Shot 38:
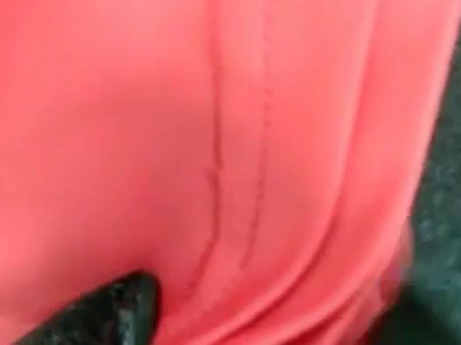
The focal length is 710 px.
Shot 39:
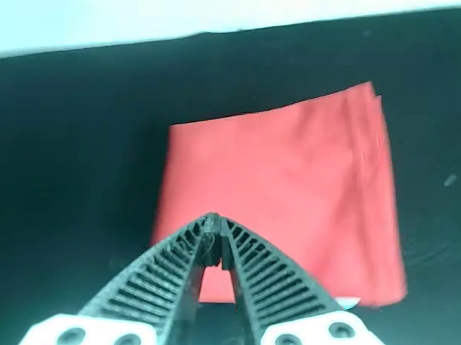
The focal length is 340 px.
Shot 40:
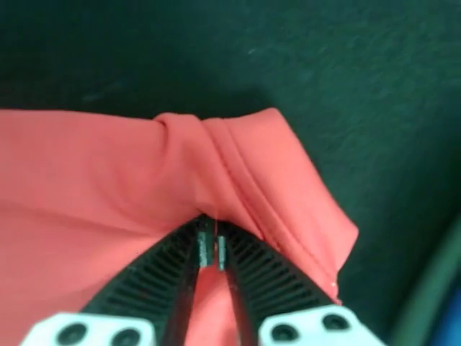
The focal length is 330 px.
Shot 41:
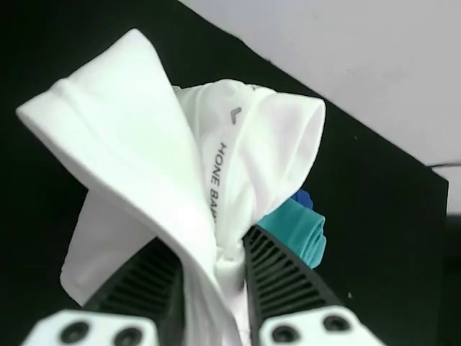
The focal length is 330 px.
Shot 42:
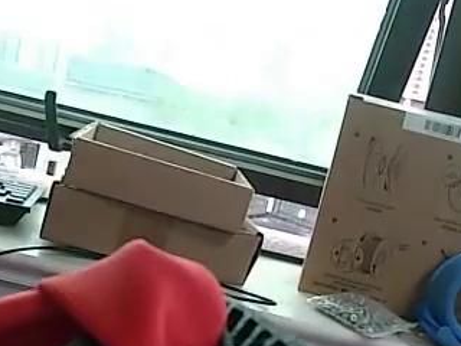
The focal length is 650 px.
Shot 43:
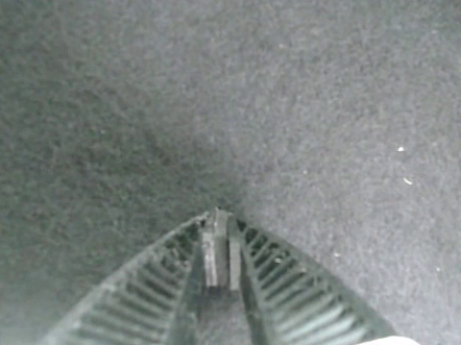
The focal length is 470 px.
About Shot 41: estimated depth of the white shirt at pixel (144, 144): 4.3 in.
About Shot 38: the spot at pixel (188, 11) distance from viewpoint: 4.5 in.
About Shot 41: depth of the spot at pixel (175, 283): 3.8 in.
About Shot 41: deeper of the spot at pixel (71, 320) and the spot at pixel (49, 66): The spot at pixel (49, 66).
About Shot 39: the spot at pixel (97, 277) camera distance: 12.6 in.
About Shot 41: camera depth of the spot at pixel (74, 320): 3.0 in.
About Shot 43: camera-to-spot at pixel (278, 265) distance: 4.4 in.
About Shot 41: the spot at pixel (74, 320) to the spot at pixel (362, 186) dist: 17.3 in.
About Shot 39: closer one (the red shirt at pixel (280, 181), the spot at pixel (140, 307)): The spot at pixel (140, 307).
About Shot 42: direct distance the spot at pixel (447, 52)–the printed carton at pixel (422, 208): 8.1 in.
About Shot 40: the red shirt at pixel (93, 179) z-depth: 4.6 in.
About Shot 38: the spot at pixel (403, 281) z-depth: 4.8 in.
